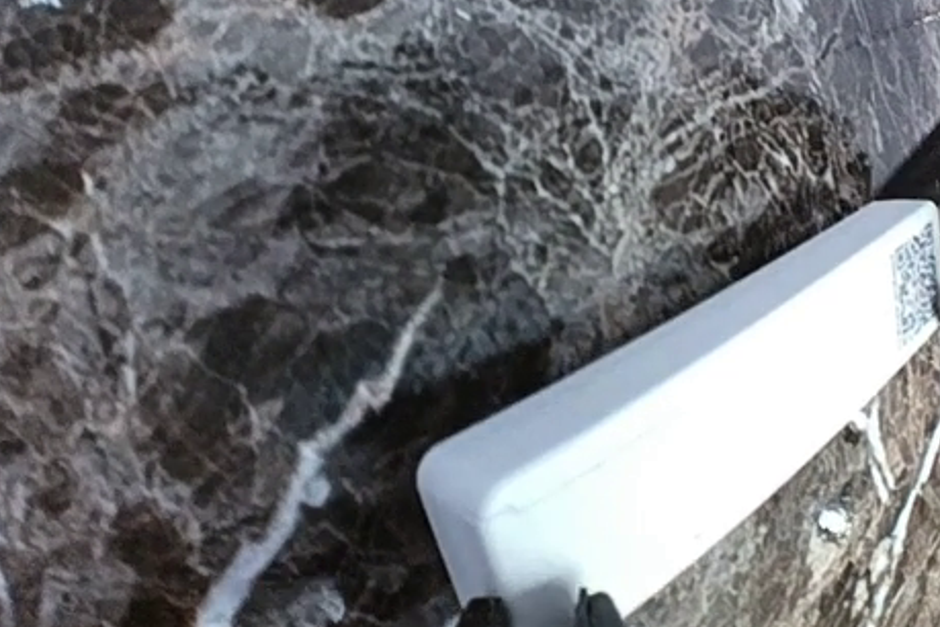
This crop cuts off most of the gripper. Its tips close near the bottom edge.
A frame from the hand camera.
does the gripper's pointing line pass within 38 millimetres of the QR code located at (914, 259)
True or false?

false

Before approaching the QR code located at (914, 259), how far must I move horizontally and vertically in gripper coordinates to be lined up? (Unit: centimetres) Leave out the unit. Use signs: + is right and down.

[9.2, -2.2]

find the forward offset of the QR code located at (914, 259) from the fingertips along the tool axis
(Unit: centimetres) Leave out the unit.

7.8

